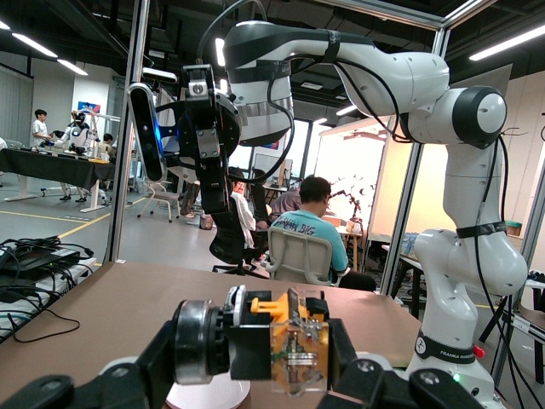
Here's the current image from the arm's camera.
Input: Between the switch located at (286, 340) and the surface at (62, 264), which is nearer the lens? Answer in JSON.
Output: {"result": "switch located at (286, 340)"}
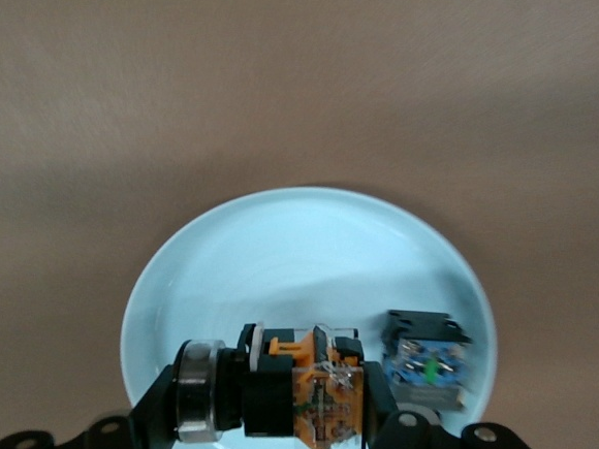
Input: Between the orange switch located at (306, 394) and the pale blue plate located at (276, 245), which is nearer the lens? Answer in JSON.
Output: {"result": "orange switch"}
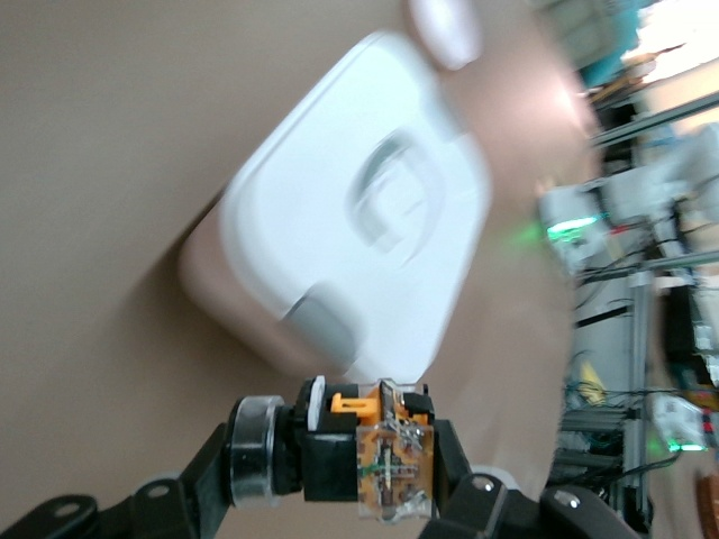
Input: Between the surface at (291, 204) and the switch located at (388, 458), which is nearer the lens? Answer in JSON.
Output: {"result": "switch located at (388, 458)"}
